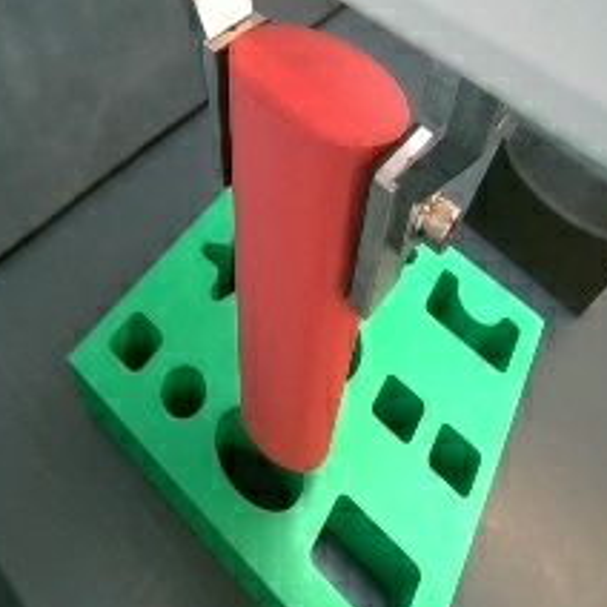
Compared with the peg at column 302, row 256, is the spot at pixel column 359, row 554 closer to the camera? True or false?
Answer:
False
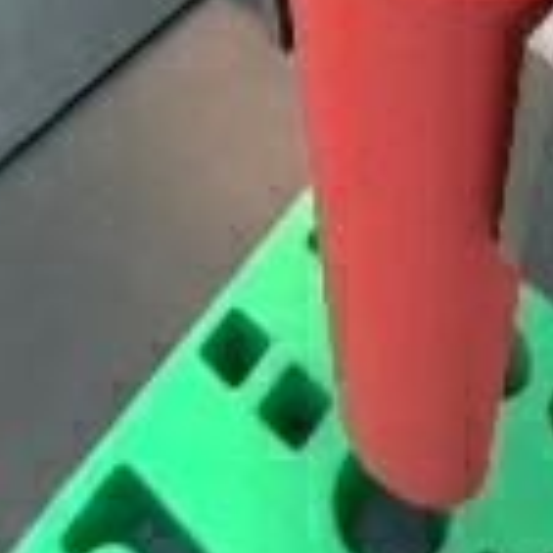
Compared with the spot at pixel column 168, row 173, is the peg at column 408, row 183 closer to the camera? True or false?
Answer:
True
